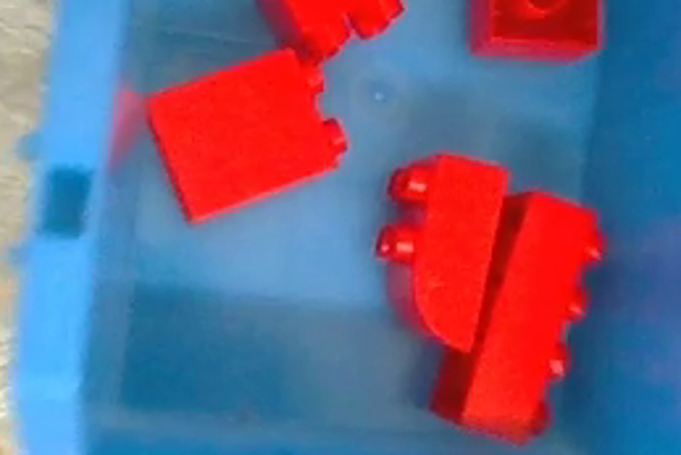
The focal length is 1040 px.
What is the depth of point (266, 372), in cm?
28.0
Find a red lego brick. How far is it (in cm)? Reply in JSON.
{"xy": [243, 135], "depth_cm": 24.8}
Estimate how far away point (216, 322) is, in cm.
27.7
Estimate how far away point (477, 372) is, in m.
0.260
